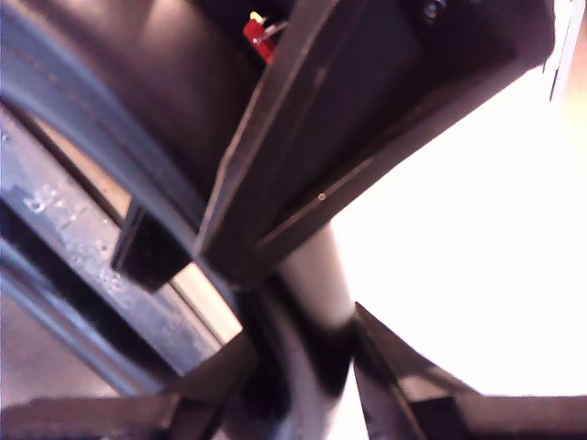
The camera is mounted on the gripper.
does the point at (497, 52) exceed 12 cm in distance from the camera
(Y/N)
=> N.
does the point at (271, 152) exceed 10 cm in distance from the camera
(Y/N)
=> N.
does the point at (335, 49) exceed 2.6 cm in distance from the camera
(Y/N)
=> Y.
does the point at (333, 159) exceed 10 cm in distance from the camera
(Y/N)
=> N.
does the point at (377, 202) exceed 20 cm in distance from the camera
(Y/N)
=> Y.
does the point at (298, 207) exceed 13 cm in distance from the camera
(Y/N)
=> N.
